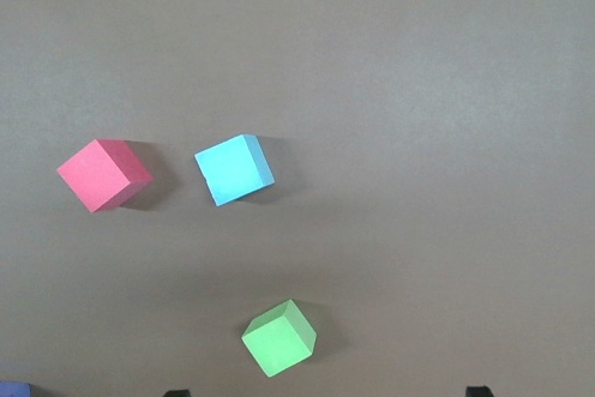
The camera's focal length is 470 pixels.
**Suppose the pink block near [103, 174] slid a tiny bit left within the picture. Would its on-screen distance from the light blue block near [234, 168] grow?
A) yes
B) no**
A)

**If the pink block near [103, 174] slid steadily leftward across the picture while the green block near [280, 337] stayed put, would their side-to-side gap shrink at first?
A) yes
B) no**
B)

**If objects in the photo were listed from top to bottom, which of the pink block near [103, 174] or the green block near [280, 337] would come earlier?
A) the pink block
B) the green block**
A)

